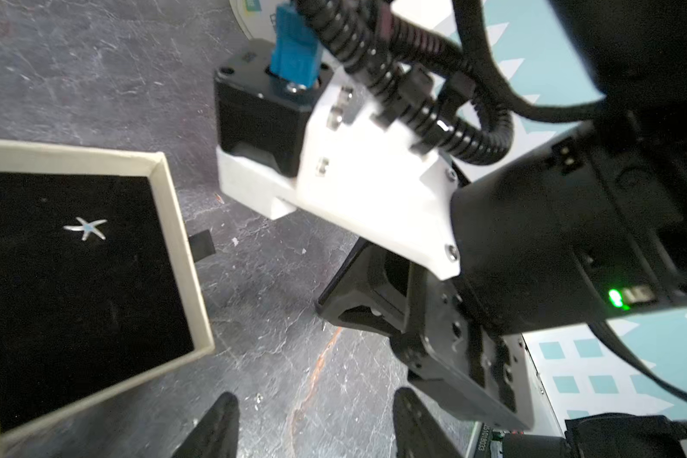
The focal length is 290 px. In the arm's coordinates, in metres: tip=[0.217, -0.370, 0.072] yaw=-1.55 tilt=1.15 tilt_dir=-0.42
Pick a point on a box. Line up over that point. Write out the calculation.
Box: at (50, 304)
Spot straight below the gripper: (224, 409)
Gap right in the image ≈ -0.073 m
Gap up in the image ≈ 0.026 m
Image right, in the arm's axes = (cos(yaw), sin(yaw)) = (cos(-1.55), sin(-1.55)) = (0.021, -1.000)
Image up, in the arm's axes = (-sin(yaw), cos(yaw)) = (1.000, 0.021)
Move = gap right · image right + gap up · image up = -0.073 · (0.021, -1.000) + 0.026 · (1.000, 0.021) = (0.024, 0.074) m
Target = tip + move = (0.217, -0.370) + (0.024, 0.074) = (0.241, -0.296) m
Distance to move = √(0.024² + 0.074²) = 0.078 m
Lined up before the move (within 0.02 m)? 0.078 ≥ 0.02, so no
